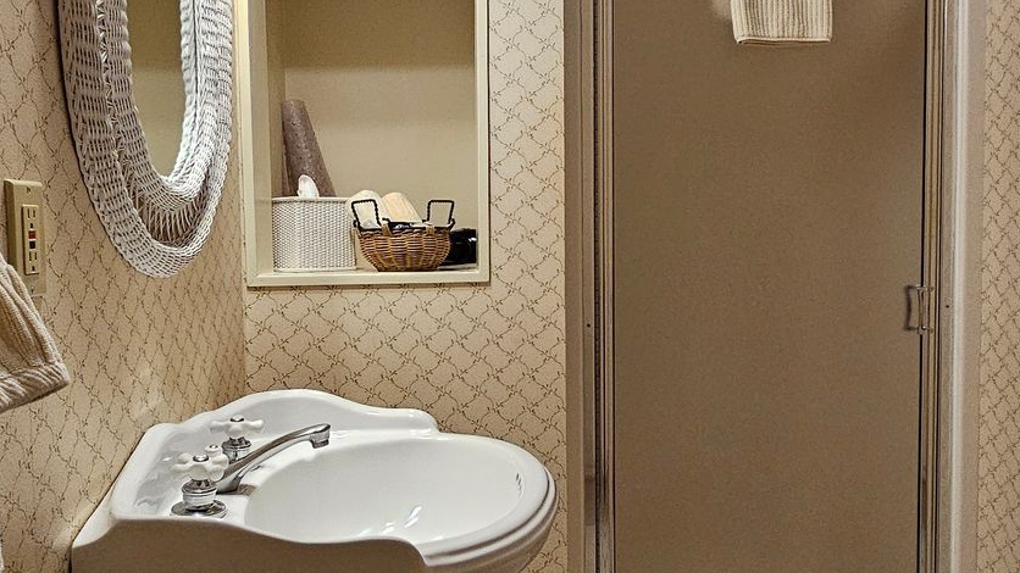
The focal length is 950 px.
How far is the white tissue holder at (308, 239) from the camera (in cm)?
175.3
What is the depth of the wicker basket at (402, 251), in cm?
172.4
